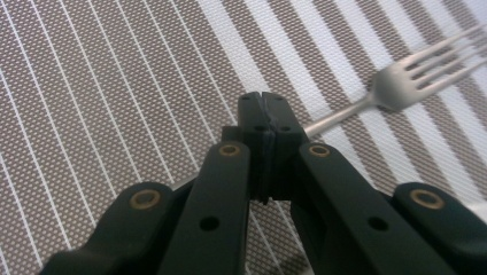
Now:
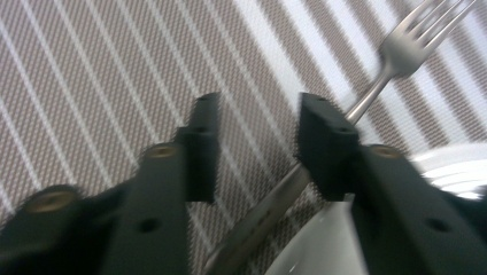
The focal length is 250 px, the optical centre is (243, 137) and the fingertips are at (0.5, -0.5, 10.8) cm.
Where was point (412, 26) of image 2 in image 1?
[412, 67]
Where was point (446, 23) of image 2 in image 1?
[452, 72]
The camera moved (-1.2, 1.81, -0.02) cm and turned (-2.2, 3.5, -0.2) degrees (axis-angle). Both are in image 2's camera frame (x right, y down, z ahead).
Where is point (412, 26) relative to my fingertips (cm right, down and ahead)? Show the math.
Match in image 1: (412, 67)
Lens distortion: small
Corrected for the turn = (412, 67) rotated by (2.2, -3.5, 0.2) degrees = (393, 60)
Parallax in y = 60 − 26 = 34 px
Pixels from centre = 60 − 137 = -77 px
Depth = (focal length × move down − pixels from centre × move ahead) / parallax = (250 × 1.81 − (-77) × (-0.02)) / 34 = (452.5 − 1.54) / 34 = 450.96 / 34 = 13.3 cm
Right of the camera = (x − centre x) × depth / focal length = (412 − 243) × 13.3 / 250 = 9.0 cm
Down from the camera = (y − centre y) × depth / focal length = (26 − 137) × 13.3 / 250 = -5.9 cm
Offset = (right, down, depth) − fingertips = (9.0, -5.9, 13.3) − (0.5, -0.5, 10.8) = (8.5, -5.4, 2.5) cm
Between the fingers? no
